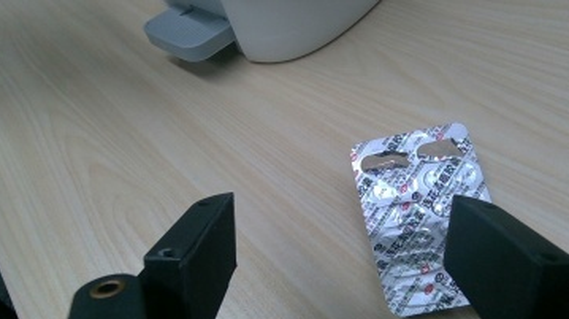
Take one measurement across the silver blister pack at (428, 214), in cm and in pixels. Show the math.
True span: about 8.1 cm
Edges: (408, 132), (451, 306)
Span in the image = sqrt((451 - 408)^2 + (306 - 132)^2) = 179 px
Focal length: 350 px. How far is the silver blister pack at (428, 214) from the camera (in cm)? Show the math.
Depth = focal length * true span / span in the image = 350 * 8.1 / 179 = 15.8 cm
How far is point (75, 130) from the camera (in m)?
0.245
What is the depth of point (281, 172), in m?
0.193
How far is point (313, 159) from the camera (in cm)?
19.5
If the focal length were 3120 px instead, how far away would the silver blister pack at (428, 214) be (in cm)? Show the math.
Depth = focal length * true span / span in the image = 3120 * 8.1 / 179 = 141.2 cm
